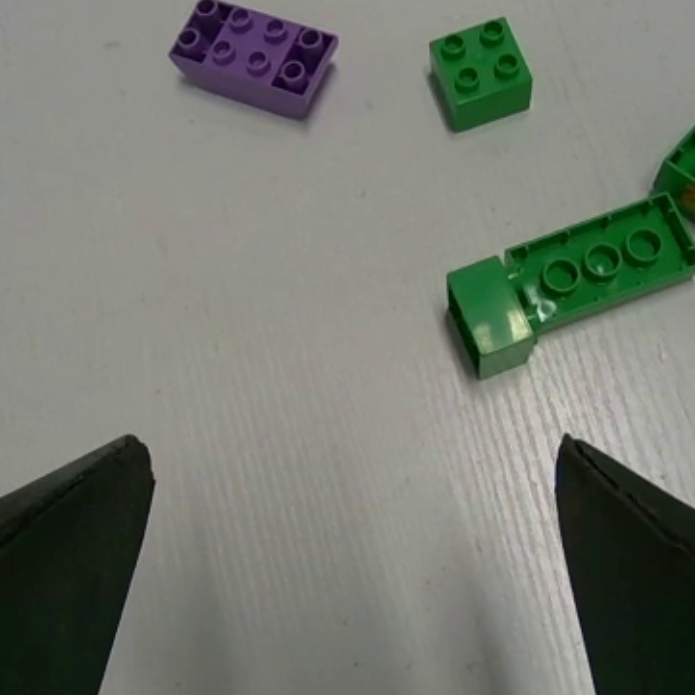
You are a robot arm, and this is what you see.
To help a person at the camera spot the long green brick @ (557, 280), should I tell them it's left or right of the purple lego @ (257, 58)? right
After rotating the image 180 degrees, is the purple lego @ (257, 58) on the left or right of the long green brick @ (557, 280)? right
